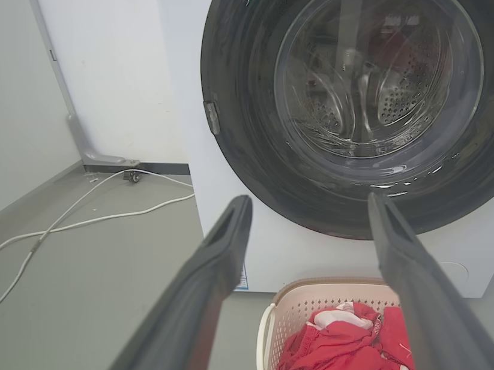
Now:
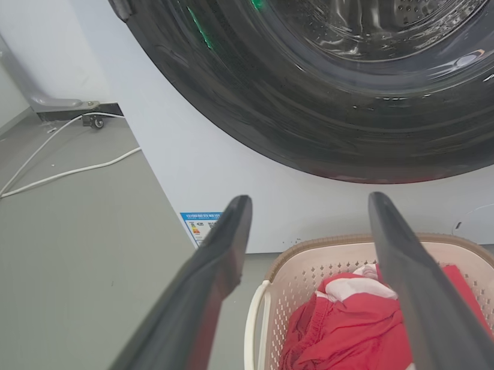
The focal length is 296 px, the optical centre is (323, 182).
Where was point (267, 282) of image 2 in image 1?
[273, 304]
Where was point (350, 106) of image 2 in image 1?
[338, 187]
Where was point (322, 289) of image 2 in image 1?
[311, 320]
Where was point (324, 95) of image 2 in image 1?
[322, 180]
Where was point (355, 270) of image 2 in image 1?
[337, 306]
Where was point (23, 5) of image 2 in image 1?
[97, 84]
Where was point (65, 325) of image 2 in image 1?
[101, 340]
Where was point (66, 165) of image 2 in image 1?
[106, 210]
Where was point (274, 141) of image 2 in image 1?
[288, 206]
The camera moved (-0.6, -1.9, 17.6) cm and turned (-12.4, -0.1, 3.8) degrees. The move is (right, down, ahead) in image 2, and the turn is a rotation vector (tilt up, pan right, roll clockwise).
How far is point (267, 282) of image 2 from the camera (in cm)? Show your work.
In image 1: (273, 304)
Lens distortion: small
Without the rotation = (273, 304) rotated by (12.4, 0.1, -3.8) degrees = (282, 237)
Disparity in y = 237 - 282 = -45 px
Pixels from centre = 237 - 182 = 55 px
Depth = (focal length × move down - pixels from centre × move ahead) / disparity = (296 × (-1.9) - 55 × 17.6) / (-45) = (-562.4 - 968) / (-45) = -1530.4 / (-45) = 34.0 cm
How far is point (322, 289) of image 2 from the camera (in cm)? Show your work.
In image 1: (311, 320)
Lens distortion: small
Without the rotation = (311, 320) rotated by (12.4, 0.1, -3.8) degrees = (319, 249)
Disparity in y = 249 - 289 = -40 px
Pixels from centre = 249 - 182 = 67 px
Depth = (focal length × move down - pixels from centre × move ahead) / disparity = (296 × (-1.9) - 67 × 17.6) / (-40) = (-562.4 - 1179.2) / (-40) = -1741.6 / (-40) = 43.5 cm
